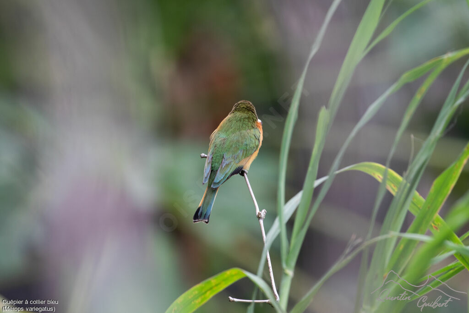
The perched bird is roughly 5.2 cm across.
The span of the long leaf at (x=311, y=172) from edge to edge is 1.1 cm.
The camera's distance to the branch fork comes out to 65.5 cm.
